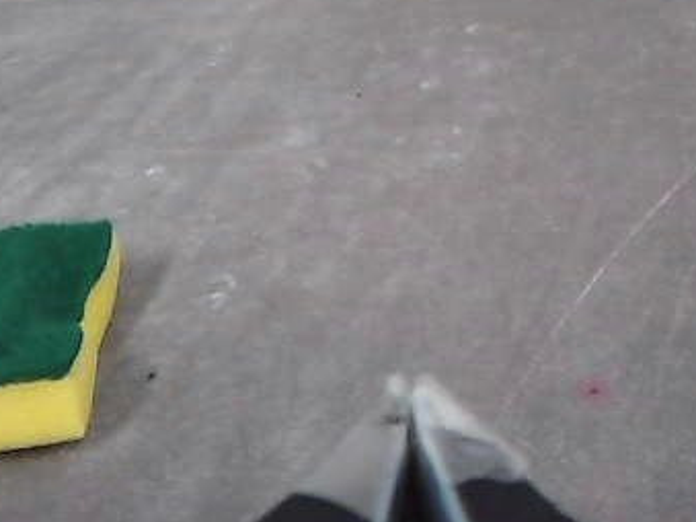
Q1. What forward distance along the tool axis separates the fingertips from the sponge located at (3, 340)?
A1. 16.4 cm along the approach axis.

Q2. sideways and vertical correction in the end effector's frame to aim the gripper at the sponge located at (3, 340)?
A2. It's 13.8 cm left and 7.6 cm down in the gripper's frame.

